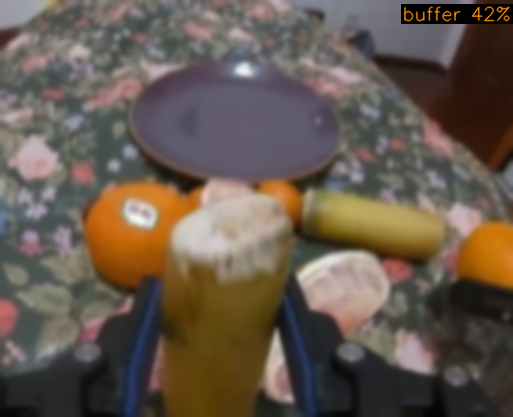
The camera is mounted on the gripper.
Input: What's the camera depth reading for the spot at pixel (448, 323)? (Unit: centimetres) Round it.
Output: 22 cm
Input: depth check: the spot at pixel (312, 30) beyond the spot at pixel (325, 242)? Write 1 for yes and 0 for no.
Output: 1
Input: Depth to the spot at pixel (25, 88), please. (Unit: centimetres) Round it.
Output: 32 cm
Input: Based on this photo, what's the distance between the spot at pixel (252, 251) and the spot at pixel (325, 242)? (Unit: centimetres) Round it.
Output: 17 cm
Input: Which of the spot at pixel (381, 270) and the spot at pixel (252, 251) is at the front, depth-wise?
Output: the spot at pixel (252, 251)
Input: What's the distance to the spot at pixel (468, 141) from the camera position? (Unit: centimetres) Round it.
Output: 163 cm
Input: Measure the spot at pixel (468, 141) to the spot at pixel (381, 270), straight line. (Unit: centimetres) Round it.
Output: 178 cm
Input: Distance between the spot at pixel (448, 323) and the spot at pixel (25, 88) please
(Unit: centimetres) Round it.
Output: 45 cm
